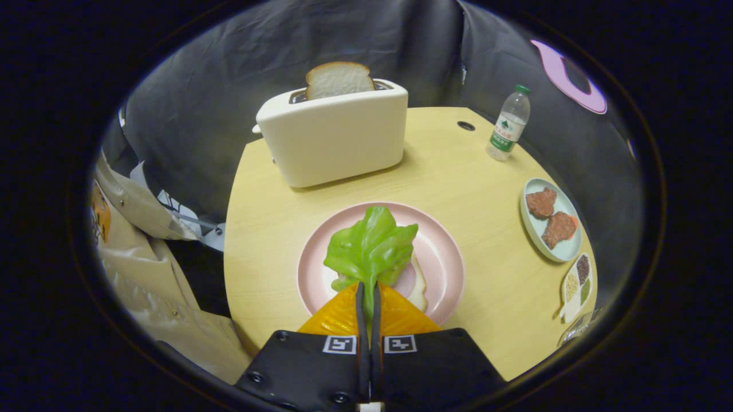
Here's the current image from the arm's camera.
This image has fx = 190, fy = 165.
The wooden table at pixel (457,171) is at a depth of 34cm.
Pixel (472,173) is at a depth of 33cm.
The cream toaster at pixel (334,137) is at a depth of 22cm.
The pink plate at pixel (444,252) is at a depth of 22cm.
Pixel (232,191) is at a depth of 32cm.
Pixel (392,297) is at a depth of 11cm.
